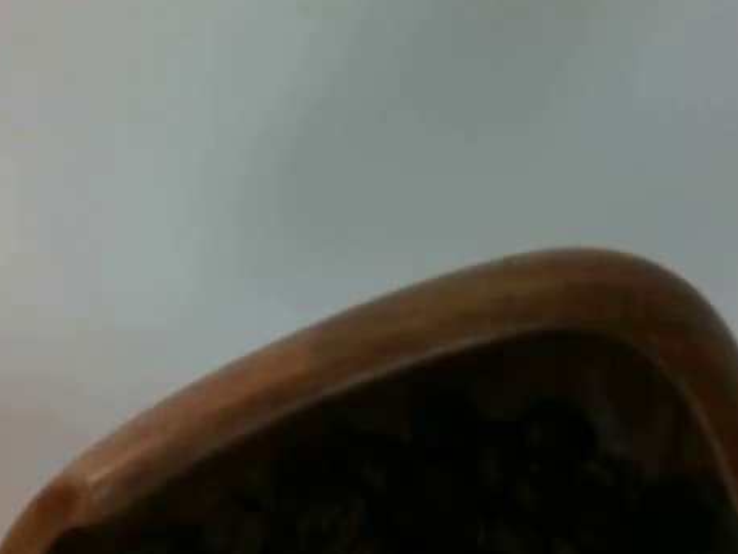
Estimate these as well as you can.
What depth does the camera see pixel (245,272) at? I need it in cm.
34.6
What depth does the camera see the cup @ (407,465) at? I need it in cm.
13.1
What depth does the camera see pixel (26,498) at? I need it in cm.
34.0
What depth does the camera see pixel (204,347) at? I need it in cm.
34.4
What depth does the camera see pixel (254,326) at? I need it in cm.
34.5
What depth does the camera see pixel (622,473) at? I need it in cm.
13.2
